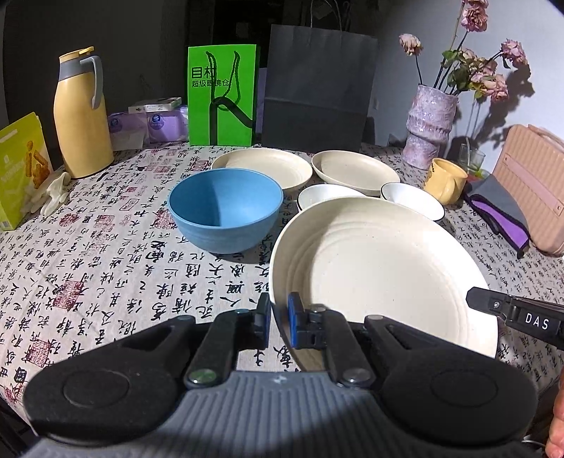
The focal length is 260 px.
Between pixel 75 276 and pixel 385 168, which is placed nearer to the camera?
pixel 75 276

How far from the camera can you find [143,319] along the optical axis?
260 mm

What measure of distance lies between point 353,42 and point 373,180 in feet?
1.132

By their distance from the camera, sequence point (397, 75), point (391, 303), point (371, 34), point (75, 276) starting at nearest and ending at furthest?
point (391, 303), point (75, 276), point (397, 75), point (371, 34)

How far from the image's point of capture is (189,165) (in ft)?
1.850

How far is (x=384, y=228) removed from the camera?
0.240m

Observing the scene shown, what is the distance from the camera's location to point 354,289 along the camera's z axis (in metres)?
0.197

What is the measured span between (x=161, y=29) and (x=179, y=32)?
0.656 metres

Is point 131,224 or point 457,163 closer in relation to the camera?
point 131,224

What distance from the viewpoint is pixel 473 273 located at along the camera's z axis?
0.633ft

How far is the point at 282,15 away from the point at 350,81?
4445 mm

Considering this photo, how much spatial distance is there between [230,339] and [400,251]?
7.76 inches

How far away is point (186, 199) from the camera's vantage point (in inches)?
14.21

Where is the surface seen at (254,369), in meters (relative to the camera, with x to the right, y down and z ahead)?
(-0.026, 0.131, 0.232)

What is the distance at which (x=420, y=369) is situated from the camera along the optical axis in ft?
0.183

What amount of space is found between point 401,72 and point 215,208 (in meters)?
1.714

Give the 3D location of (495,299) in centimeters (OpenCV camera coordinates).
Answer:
(17.7, 5.3, 15.9)

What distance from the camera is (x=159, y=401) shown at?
1.78 inches

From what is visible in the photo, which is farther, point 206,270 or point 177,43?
point 177,43

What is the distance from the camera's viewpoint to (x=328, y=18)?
2.281 metres

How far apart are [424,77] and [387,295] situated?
4.998ft

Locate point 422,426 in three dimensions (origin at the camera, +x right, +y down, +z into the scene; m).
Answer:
(0.029, 0.039, 0.037)

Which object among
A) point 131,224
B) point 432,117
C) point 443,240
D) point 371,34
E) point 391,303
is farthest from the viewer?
point 371,34
